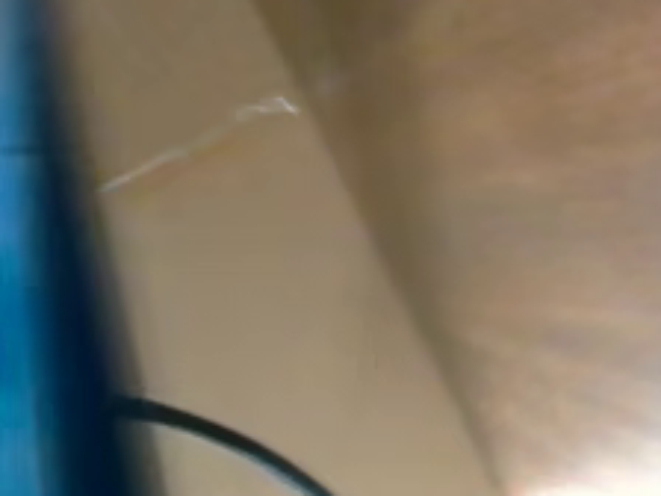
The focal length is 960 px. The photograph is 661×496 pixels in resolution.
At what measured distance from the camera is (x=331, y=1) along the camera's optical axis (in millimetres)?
646

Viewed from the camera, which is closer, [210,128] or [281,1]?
[281,1]

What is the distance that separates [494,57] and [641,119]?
0.102m

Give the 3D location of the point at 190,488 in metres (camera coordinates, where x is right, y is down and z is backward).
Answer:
(-0.120, 0.207, -0.819)

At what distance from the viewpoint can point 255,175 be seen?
2.692ft

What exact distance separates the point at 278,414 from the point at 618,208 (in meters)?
0.451

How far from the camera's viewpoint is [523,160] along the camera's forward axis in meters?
0.502

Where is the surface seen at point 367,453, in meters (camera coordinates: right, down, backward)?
(0.027, 0.174, -0.847)

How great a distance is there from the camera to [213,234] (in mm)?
815

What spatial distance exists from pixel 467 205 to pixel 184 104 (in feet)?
0.979

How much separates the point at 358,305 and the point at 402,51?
0.310 metres

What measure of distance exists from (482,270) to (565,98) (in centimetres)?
21.7

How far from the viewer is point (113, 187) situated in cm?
79.6

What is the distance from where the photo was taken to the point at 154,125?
0.796 meters

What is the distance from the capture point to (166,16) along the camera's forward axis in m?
0.799

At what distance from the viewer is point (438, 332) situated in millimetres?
807

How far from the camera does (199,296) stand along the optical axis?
813mm

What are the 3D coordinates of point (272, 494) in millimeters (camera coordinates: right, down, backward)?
(-51, 211, -833)

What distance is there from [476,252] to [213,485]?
0.333 metres
